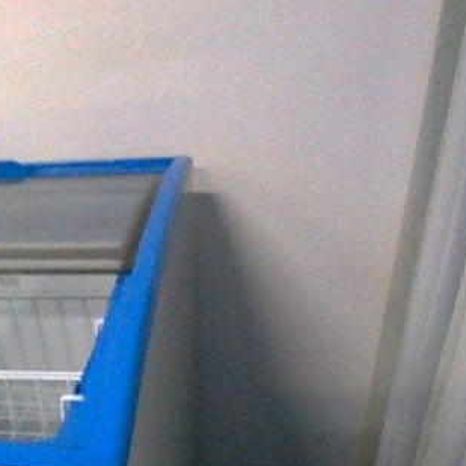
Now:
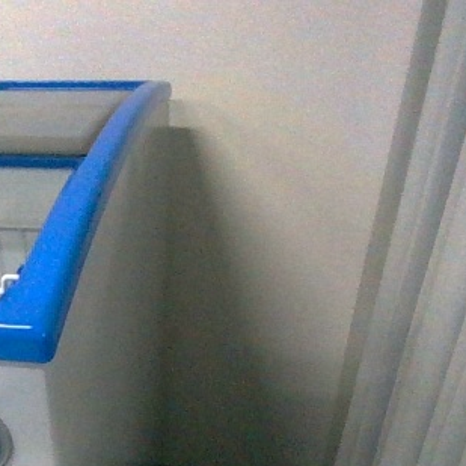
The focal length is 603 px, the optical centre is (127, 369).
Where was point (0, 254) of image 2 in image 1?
[38, 320]
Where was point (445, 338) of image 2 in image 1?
out of view
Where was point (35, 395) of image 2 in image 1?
out of view
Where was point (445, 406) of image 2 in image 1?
out of view
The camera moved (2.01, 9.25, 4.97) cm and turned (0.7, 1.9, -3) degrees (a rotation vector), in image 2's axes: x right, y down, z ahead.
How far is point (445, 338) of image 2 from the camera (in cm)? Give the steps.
Same point in image 1: out of view, so can't triangulate
Depth by eye ≈ 60.2 cm
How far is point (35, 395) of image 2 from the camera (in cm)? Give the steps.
Same point in image 1: out of view, so can't triangulate
Depth by eye ≈ 34.6 cm
